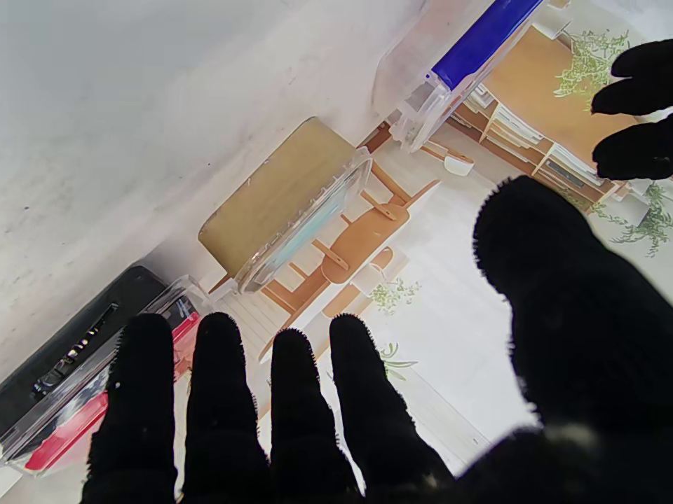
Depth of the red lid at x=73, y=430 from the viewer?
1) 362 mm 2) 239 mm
2
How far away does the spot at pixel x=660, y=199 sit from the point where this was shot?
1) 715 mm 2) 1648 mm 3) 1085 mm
1
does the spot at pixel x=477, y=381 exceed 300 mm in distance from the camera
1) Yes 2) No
1
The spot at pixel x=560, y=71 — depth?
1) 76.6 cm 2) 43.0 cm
1
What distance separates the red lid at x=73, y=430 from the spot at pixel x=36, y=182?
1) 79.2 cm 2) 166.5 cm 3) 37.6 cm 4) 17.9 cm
4
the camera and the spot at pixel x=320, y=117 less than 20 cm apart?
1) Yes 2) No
2
